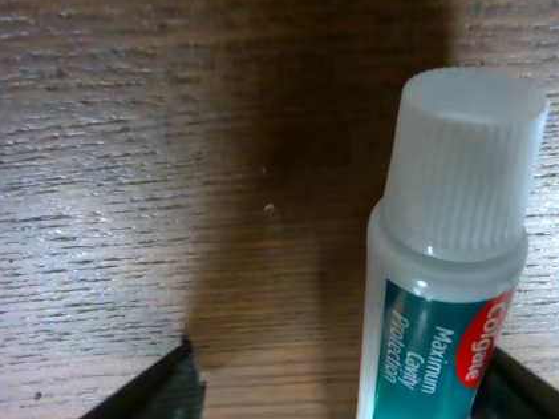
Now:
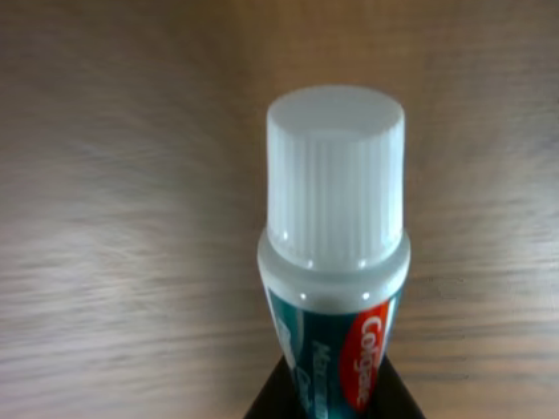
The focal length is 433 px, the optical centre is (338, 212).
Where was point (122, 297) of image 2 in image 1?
[12, 330]
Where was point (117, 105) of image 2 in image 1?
out of view
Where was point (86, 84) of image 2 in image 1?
out of view
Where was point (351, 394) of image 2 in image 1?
on the gripper
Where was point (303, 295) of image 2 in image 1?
moved
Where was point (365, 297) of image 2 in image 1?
moved
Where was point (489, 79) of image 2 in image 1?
out of view
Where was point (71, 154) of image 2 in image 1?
out of view
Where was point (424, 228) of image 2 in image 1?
hidden
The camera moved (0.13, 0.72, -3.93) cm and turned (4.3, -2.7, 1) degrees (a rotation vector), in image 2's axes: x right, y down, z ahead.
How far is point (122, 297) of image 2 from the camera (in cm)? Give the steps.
Match in image 1: (12, 330)
Lens distortion: small
Corrected for the turn = (12, 330) rotated by (-4.3, 2.7, -1) degrees = (38, 367)
Parallax in x = 38 - 122 = -84 px
Pixels from centre = 38 - 338 = -300 px
Depth = (focal length * move right - pixels from centre * move ahead) / parallax = (433 * 0.13 - (-300) * (-3.93)) / (-84) = (56.29 - 1179) / (-84) = -1122.71 / (-84) = 13.4 cm
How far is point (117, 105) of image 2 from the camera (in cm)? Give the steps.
Match in image 1: out of view, so can't triangulate
Estimated depth ≈ 9.9 cm
